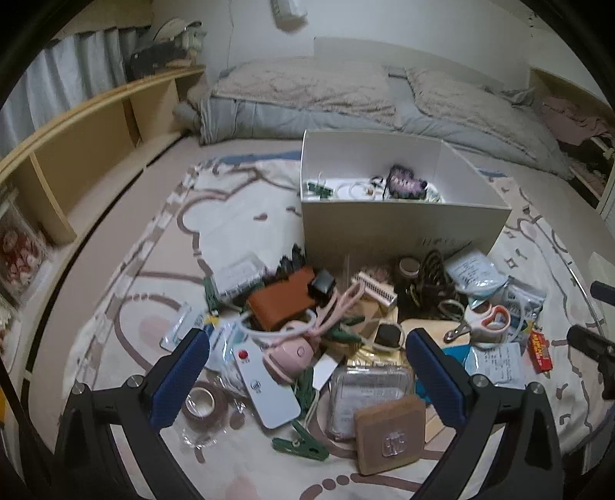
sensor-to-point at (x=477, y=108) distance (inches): 25
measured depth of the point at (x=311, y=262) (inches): 13
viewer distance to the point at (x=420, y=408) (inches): 6
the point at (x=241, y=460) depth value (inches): 6
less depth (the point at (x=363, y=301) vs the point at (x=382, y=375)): point at (x=382, y=375)
